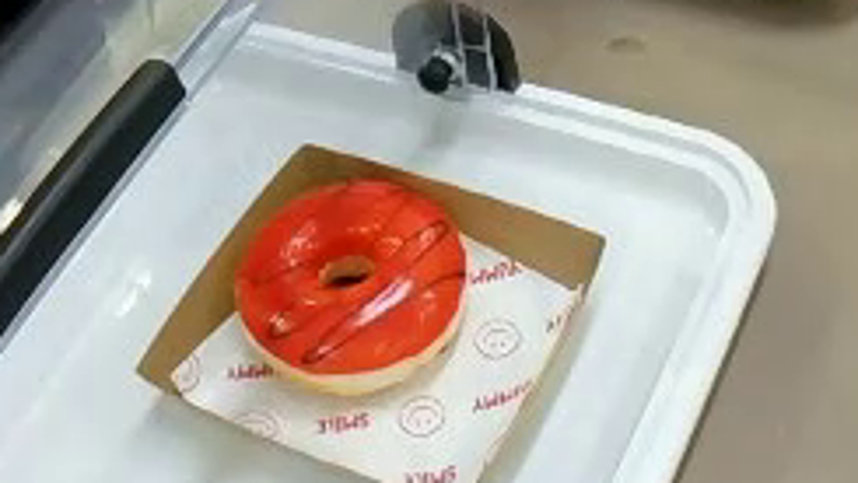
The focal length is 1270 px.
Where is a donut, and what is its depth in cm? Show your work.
Location: (351, 278)
Endpoints: (236, 287), (464, 287)
Size in pixels = 464 − 236 = 228 px
Actual size ≈ 8.8 cm
Distance = focal length × actual size ÷ size in pixels = 1270 × 8.8 ÷ 228 = 49.0 cm
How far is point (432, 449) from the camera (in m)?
0.475
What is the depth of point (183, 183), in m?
0.568
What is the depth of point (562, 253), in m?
0.502
